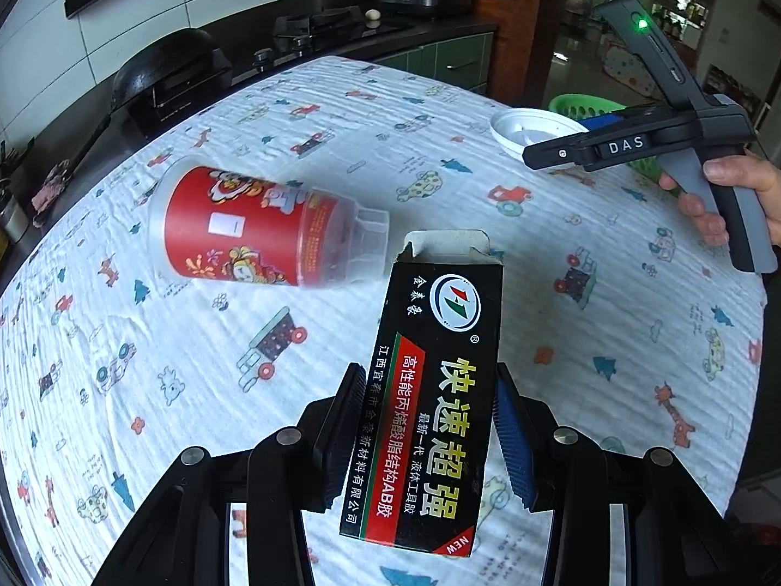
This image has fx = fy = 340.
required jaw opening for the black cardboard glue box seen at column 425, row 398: 4 cm.
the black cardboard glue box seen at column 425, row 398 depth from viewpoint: 10 cm.
